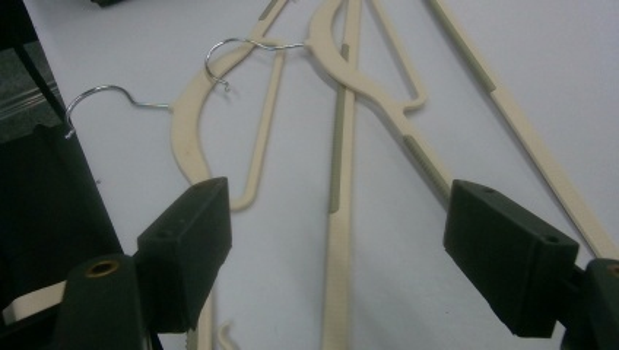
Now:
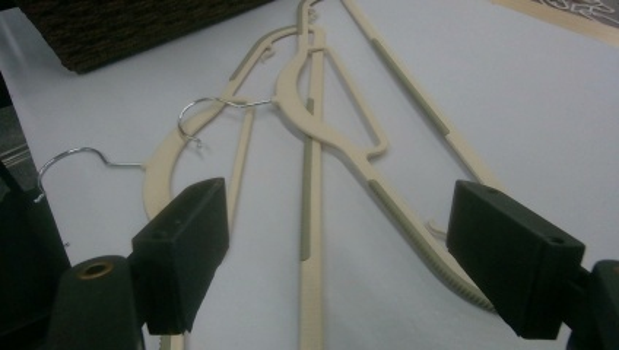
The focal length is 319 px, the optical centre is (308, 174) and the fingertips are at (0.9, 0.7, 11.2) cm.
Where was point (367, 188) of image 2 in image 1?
[401, 143]
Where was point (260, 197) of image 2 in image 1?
[289, 146]
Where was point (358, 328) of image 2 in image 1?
[385, 283]
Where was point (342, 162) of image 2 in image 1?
[376, 115]
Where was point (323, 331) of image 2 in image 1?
[349, 283]
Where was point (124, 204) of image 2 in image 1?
[152, 146]
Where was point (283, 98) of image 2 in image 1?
[317, 42]
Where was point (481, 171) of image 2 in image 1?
[526, 134]
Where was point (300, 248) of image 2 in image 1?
[328, 202]
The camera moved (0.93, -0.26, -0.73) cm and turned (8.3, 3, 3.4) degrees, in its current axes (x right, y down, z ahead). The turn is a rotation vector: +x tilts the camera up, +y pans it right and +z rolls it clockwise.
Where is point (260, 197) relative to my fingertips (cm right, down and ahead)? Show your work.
In image 1: (289, 146)
Lens distortion: small
Without the rotation = (289, 146) rotated by (-8.3, -3, -3.4) degrees = (272, 194)
Disparity in x = 272 - 260 = 12 px
Pixels from centre = 272 - 308 = -36 px
Depth = (focal length * move right - pixels from centre * move ahead) / disparity = (319 * 0.93 - (-36) * (-0.73)) / 12 = (296.67 - 26.28) / 12 = 270.39 / 12 = 22.5 cm
Right of the camera = (x - centre x) * depth / focal length = (260 - 308) * 22.5 / 319 = -3.4 cm
Down from the camera = (y - centre y) * depth / focal length = (197 - 174) * 22.5 / 319 = 1.6 cm
From the fingertips = (right, down, depth) - fingertips = (-3.4, 1.6, 22.5) - (0.9, 0.7, 11.2) = (-4.3, 0.9, 11.3) cm
Between the fingers? no
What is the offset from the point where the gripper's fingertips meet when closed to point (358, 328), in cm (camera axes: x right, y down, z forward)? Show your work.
In image 1: (385, 283)
Lens distortion: small
Without the rotation = (385, 283) rotated by (-8.3, -3, -3.4) degrees = (380, 331)
Disparity in x = 380 - 358 = 22 px
Pixels from centre = 380 - 308 = 72 px
Depth = (focal length * move right - pixels from centre * move ahead) / disparity = (319 * 0.93 - 72 * (-0.73)) / 22 = (296.67 - (-52.56)) / 22 = 349.23 / 22 = 15.9 cm
Right of the camera = (x - centre x) * depth / focal length = (358 - 308) * 15.9 / 319 = 2.5 cm
Down from the camera = (y - centre y) * depth / focal length = (328 - 174) * 15.9 / 319 = 7.7 cm
From the fingertips = (right, down, depth) - fingertips = (2.5, 7.7, 15.9) - (0.9, 0.7, 11.2) = (1.6, 7.0, 4.7) cm
Between the fingers? no
